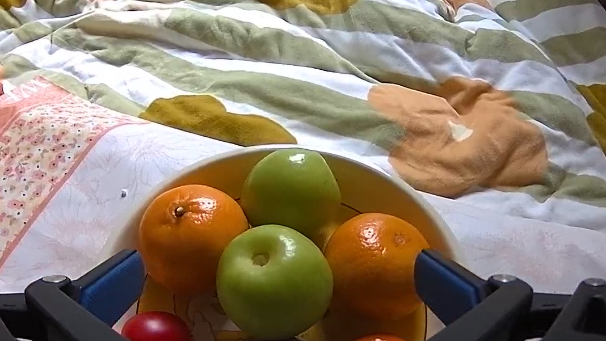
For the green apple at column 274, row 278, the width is 0.050 m.
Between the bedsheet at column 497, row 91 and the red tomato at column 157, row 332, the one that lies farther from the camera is the bedsheet.
